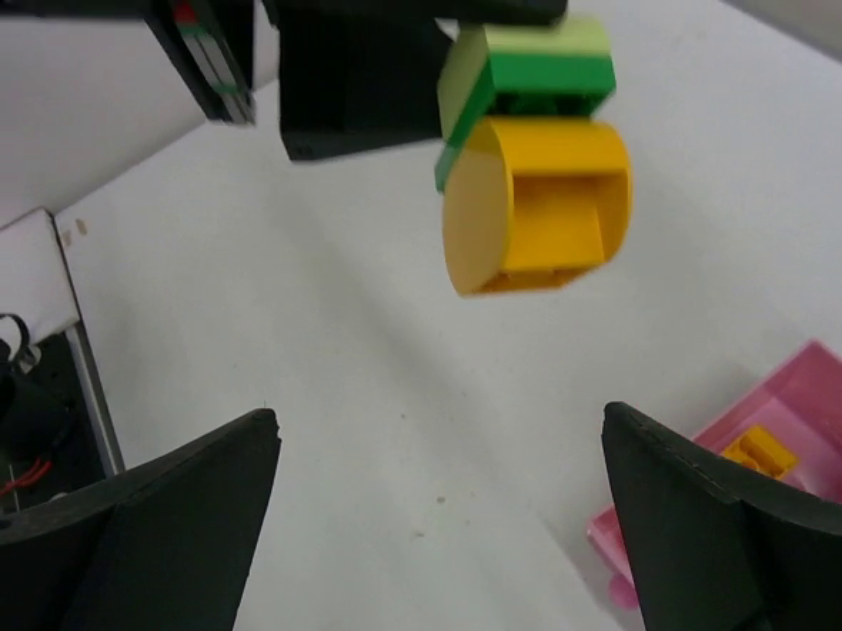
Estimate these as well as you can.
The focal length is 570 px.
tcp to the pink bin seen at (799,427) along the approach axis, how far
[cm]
That'd be 10.7 cm.
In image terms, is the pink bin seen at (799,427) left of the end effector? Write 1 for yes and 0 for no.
0
